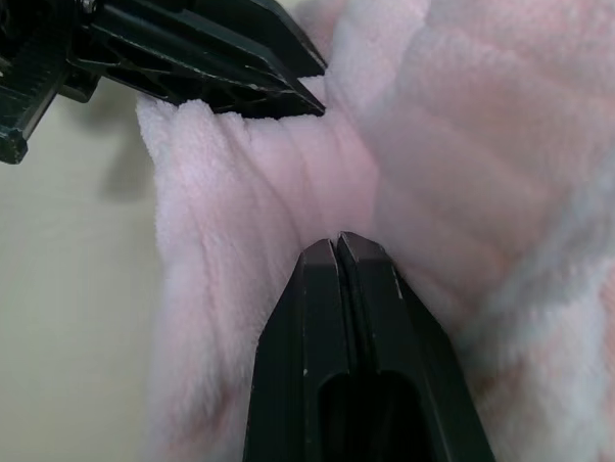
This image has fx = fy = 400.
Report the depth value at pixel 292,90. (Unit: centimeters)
10.9 centimeters
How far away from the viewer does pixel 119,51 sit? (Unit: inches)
4.1 inches
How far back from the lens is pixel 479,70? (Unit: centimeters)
6.3 centimeters
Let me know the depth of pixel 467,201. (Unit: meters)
0.068 meters
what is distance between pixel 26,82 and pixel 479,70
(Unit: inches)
4.1 inches
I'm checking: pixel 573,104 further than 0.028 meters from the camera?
yes
